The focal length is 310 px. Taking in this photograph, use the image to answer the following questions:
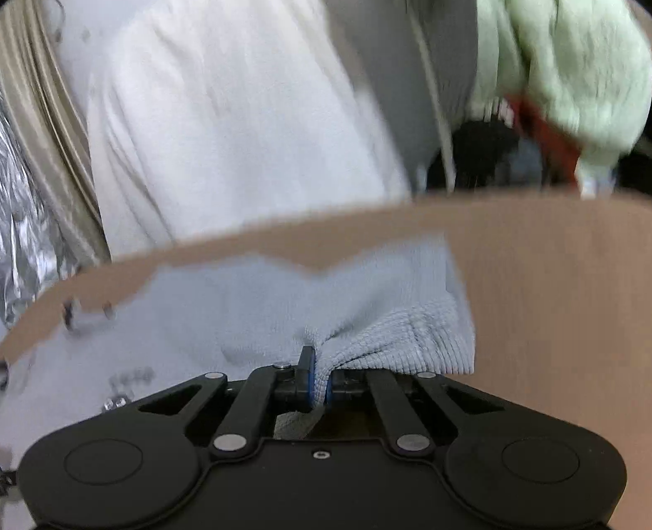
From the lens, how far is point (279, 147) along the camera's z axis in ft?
1.89

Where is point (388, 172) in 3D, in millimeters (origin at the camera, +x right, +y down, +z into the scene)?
(143, -213, 680)

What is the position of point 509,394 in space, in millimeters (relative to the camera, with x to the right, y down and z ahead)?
(111, 75, 149)

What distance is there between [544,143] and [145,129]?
0.90 meters

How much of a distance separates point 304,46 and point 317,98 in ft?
0.37

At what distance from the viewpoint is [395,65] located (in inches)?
22.93

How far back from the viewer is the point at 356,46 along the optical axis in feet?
1.88

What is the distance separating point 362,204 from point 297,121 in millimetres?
211

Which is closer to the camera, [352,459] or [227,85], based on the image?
[352,459]

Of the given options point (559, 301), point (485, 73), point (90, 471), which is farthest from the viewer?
point (485, 73)

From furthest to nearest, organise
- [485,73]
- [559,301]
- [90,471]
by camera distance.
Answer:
1. [485,73]
2. [559,301]
3. [90,471]

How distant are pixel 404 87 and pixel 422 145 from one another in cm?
15.5

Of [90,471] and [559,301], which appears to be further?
[559,301]

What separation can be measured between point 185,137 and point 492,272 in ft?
2.00

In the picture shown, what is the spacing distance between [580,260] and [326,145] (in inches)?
19.04

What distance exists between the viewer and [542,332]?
173 millimetres

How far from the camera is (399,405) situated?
0.234 ft

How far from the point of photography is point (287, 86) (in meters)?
0.52

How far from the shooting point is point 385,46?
1.848 ft

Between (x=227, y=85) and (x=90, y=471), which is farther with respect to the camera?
(x=227, y=85)

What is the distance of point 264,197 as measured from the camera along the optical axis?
2.012 ft

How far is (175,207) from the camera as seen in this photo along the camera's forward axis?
1.965ft

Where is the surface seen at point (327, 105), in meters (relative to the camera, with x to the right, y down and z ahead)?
(0.003, -0.308, 0.542)
